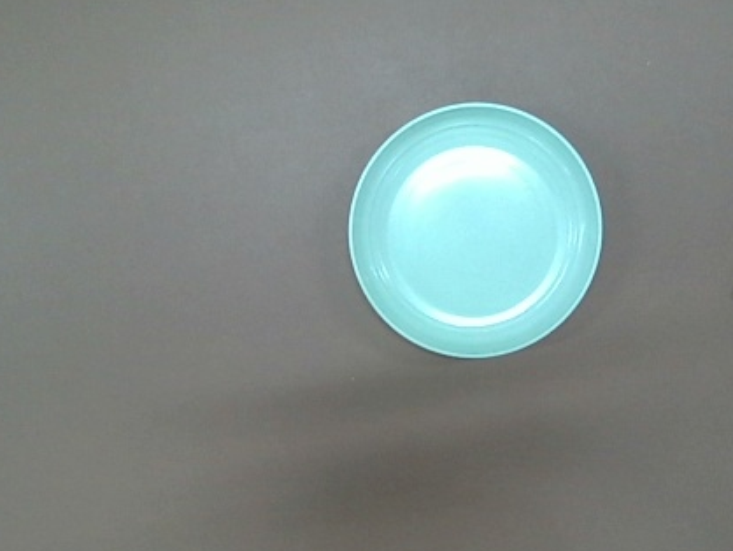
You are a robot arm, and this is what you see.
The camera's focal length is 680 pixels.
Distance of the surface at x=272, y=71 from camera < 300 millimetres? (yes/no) no
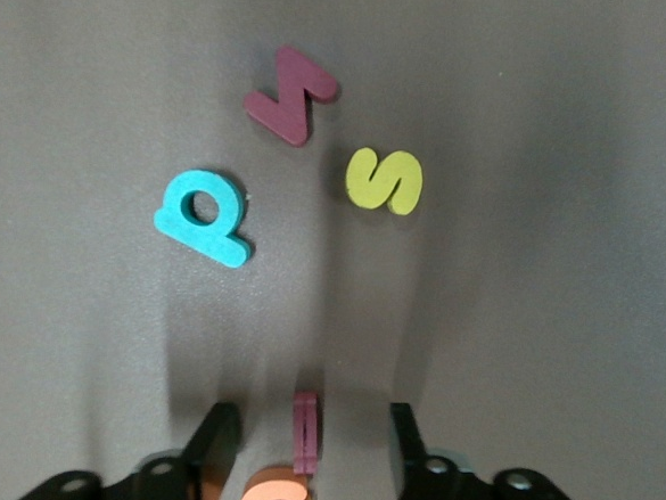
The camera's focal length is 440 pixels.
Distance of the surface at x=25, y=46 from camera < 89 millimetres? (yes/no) no
